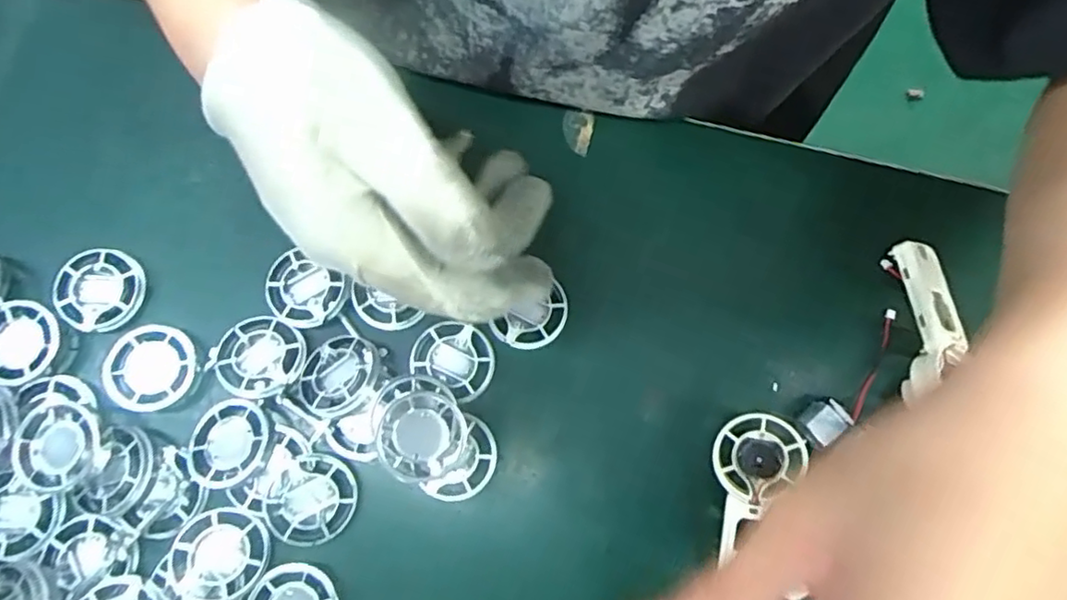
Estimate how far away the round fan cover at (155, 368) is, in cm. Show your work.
Opposite edges: (101, 369), (197, 368)
Physical size ≈ 4.5 cm
Apparent size = √((197 − 101)² + (369 − 368)²) = 96 px
Focal length ≈ 640 px
Distance = focal length × physical size ÷ apparent size = 640 × 4.5 ÷ 96 = 30.0 cm
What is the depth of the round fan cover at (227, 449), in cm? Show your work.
Opposite edges: (227, 399), (227, 488)
Physical size ≈ 4.0 cm
Apparent size = 488 − 399 = 89 px
Distance = focal length × physical size ÷ apparent size = 640 × 4.0 ÷ 89 = 28.8 cm
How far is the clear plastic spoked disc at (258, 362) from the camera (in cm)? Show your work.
Opposite edges: (210, 357), (307, 357)
Physical size ≈ 4.5 cm
Apparent size = 307 − 210 = 97 px
Distance = focal length × physical size ÷ apparent size = 640 × 4.5 ÷ 97 = 29.7 cm
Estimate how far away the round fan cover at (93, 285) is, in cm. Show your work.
Opposite edges: (51, 290), (146, 290)
Physical size ≈ 4.5 cm
Apparent size = 146 − 51 = 95 px
Distance = focal length × physical size ÷ apparent size = 640 × 4.5 ÷ 95 = 30.3 cm
